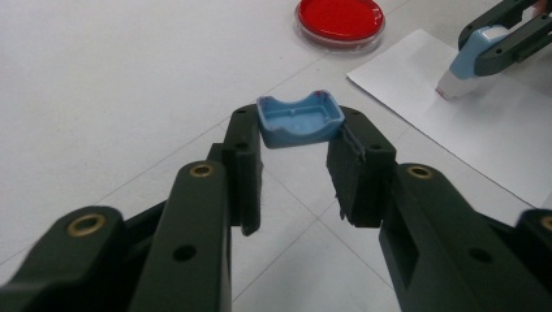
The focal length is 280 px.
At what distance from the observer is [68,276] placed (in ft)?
0.160

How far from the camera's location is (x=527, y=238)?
62 millimetres

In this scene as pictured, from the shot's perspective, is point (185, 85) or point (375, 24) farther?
point (375, 24)

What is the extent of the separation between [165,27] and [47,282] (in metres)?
0.256

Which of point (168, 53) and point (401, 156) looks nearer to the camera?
point (401, 156)

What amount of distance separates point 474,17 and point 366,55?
135 millimetres

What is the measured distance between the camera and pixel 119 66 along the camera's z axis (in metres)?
0.224

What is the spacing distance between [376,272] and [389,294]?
0.011 m

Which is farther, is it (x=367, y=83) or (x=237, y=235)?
(x=367, y=83)

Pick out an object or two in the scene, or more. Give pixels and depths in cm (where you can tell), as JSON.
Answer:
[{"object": "small hollow blue cap", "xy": [300, 120]}, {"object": "white paper sheet", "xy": [481, 130], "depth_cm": 19.8}]

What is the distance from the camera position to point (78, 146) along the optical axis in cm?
18.1

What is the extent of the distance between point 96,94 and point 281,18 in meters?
0.172

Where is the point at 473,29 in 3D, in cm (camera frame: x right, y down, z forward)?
(13.4, -8.6, 19.0)

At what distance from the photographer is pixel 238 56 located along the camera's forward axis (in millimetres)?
235

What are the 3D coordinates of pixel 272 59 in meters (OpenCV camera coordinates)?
(-0.003, -0.081, 0.234)

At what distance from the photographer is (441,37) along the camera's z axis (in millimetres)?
258

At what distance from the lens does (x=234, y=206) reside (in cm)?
8.7

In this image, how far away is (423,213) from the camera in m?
0.064
